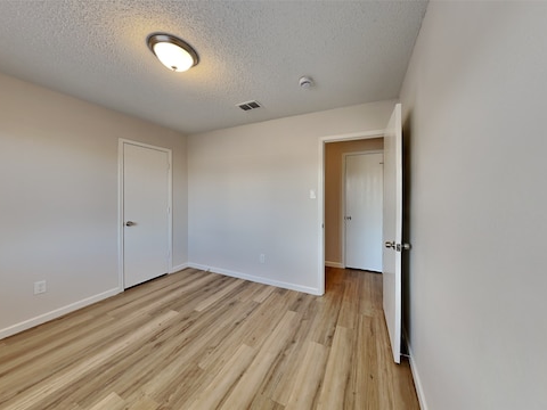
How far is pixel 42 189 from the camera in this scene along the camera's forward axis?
2.22m

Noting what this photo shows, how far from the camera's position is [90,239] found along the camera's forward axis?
2557 millimetres

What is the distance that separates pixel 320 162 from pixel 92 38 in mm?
2121

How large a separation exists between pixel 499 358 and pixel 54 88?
11.5ft

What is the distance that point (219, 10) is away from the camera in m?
1.26

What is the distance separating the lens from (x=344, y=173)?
347 centimetres

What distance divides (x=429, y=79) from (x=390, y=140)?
0.65 meters

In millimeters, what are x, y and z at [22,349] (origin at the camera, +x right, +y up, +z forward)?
(-1953, -1134, 1859)

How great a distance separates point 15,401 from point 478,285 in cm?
246

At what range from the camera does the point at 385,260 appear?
2036mm

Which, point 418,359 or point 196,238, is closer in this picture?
point 418,359

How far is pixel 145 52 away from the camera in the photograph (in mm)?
1644

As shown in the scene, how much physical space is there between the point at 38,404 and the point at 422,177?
8.66 feet

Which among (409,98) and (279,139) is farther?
(279,139)

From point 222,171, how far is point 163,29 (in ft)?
6.53

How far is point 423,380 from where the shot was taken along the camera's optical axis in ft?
3.88

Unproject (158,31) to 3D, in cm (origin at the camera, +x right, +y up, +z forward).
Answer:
(-71, 110, 143)

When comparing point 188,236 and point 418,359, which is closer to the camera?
point 418,359

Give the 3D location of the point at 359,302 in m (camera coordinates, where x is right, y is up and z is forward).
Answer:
(0.99, -1.10, 2.36)

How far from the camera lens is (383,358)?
1.54 meters

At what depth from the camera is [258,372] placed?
150 centimetres

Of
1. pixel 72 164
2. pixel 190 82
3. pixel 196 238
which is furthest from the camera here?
pixel 196 238

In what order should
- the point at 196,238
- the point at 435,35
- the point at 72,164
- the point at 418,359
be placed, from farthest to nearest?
the point at 196,238
the point at 72,164
the point at 418,359
the point at 435,35
